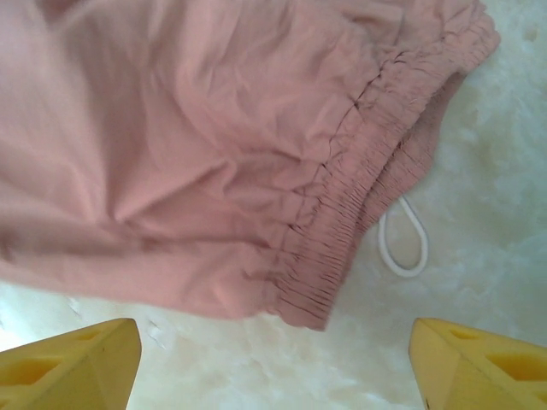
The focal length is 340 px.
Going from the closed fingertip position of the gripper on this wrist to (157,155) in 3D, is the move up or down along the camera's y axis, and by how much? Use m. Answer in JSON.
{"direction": "up", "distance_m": 0.068}

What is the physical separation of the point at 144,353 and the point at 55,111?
0.484 ft

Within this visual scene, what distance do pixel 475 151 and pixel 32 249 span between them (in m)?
0.32

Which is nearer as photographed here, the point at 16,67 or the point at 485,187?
the point at 16,67

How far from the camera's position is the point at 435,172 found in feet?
0.87

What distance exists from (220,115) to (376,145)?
4.11 inches

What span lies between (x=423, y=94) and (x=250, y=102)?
0.11 m

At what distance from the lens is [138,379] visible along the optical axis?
0.20 m

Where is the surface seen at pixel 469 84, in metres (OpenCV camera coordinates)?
(0.169, -0.107, 0.287)

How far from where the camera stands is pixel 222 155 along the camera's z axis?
0.22 m

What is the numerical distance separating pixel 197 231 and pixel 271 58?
119 millimetres

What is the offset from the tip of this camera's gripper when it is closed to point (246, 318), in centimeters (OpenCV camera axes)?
(-1.8, 3.7, 12.7)

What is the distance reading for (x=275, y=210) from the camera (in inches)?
9.05

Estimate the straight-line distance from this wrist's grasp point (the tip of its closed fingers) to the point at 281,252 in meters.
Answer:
0.14

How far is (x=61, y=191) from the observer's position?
18.8 cm

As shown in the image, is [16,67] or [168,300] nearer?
[16,67]

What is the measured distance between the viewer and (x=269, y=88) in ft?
0.70

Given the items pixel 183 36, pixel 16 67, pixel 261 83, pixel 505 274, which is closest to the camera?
pixel 16 67

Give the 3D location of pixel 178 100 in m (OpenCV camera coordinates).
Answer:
(-0.059, -0.067, 0.209)

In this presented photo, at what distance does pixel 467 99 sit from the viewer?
0.930ft

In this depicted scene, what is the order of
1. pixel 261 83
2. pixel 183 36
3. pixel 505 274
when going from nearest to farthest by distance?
pixel 183 36 < pixel 261 83 < pixel 505 274

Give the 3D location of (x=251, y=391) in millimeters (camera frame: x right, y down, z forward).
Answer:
(-14, 116, 212)

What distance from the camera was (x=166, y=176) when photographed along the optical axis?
0.20 meters

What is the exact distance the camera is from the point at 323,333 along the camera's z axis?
22.6cm

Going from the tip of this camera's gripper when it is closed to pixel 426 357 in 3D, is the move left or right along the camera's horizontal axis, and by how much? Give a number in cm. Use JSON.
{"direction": "right", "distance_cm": 3.9}

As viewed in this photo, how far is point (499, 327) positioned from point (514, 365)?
218 millimetres

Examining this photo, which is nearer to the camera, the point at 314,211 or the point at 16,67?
the point at 16,67
